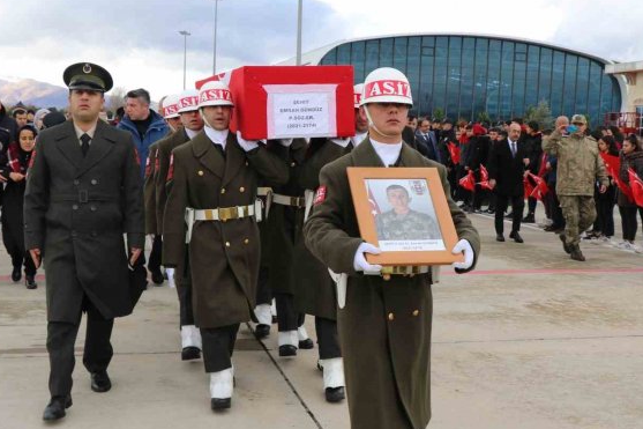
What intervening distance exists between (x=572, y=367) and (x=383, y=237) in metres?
3.19

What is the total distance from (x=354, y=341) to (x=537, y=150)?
12516 millimetres

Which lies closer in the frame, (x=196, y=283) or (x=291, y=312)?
(x=196, y=283)

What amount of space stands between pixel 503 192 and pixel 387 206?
997cm

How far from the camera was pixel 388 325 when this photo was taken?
3.37m

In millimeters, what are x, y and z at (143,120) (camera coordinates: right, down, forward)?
(-1890, -996, 8768)

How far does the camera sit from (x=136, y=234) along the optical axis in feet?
16.3

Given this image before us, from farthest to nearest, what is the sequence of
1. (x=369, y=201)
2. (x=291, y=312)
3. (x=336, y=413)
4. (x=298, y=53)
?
(x=298, y=53), (x=291, y=312), (x=336, y=413), (x=369, y=201)

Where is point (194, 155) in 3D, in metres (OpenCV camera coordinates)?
(-0.79, -0.37, 5.09)

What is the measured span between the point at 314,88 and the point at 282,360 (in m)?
2.02

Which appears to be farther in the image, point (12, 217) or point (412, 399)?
point (12, 217)

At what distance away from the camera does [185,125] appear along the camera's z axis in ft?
20.9

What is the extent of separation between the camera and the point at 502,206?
12.8 m

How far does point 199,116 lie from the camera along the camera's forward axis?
6.30 meters

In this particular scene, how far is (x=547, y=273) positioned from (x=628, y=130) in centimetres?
1544

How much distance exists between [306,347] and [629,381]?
2387 mm

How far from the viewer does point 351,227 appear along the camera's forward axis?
354 cm

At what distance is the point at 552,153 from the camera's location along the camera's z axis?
36.5 feet

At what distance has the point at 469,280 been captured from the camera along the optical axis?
943 centimetres

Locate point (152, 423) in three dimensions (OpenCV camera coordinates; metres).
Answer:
(-0.95, 1.18, 4.63)

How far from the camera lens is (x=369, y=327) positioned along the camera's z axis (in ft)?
11.1

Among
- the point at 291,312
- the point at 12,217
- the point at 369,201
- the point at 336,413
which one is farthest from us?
the point at 12,217
